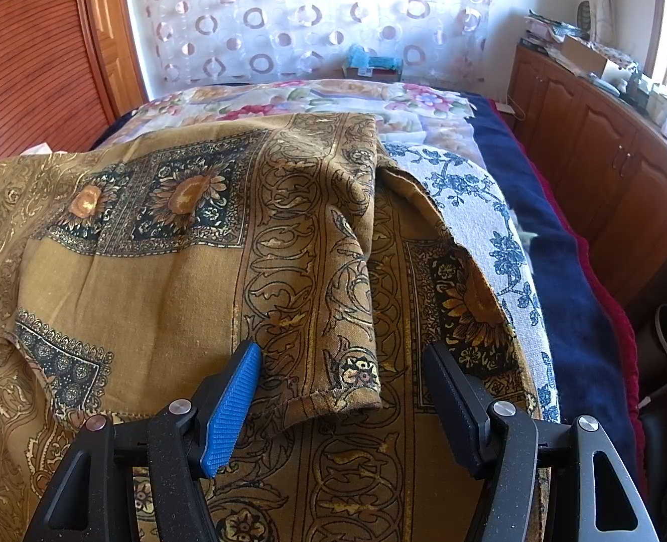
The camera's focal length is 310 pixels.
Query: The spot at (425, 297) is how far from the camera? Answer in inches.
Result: Around 5.0 inches
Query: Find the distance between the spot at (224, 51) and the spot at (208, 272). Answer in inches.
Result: Around 78.0 inches
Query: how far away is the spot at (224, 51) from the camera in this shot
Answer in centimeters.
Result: Around 144.5 centimeters
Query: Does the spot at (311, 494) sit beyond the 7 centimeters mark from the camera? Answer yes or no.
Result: Yes
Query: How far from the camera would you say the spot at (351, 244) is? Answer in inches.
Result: Around 4.7 inches
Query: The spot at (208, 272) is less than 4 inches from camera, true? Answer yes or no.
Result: No
